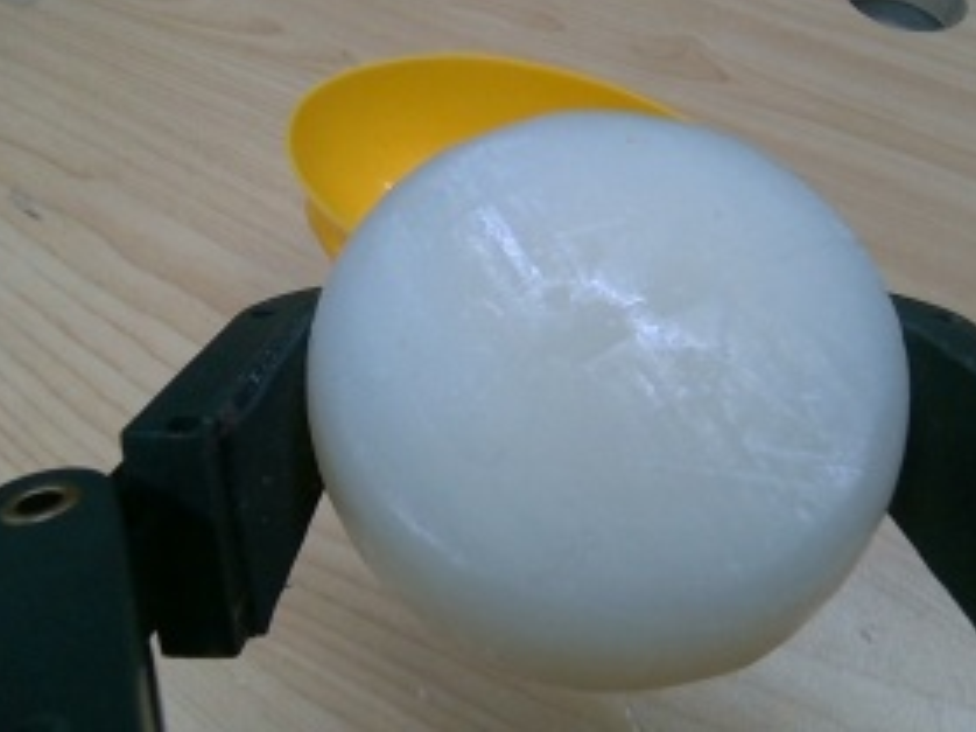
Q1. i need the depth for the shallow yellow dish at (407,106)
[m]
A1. About 0.206 m

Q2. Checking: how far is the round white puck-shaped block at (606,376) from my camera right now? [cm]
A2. About 7.2 cm

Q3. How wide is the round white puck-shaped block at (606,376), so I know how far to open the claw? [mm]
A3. About 59 mm

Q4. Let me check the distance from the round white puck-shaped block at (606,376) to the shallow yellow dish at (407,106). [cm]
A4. About 15.3 cm

